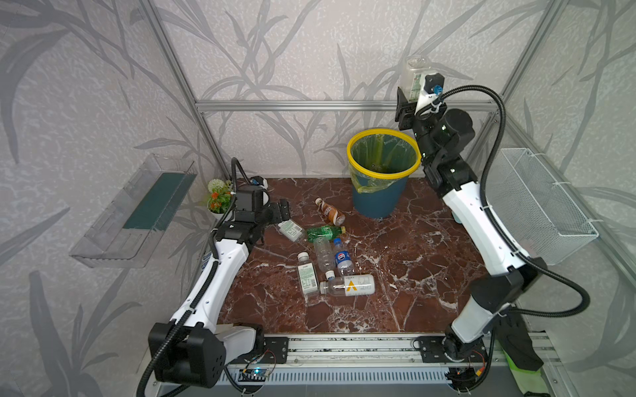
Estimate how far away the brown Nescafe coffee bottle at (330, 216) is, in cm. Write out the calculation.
Edge pixels: (318, 207), (343, 224)
Real span ~ 13.7 cm
Span in the image = sqrt((343 - 318)**2 + (224 - 207)**2) = 30 px
Focal length ~ 240 px
Depth = focal length * real span / span in the image = 240 * 13.7 / 30 = 109.6 cm
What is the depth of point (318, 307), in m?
0.84
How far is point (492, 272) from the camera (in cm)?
46.6
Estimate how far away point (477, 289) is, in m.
0.50
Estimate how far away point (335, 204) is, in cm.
113.9
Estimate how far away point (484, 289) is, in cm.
47.9
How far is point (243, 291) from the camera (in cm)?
87.4
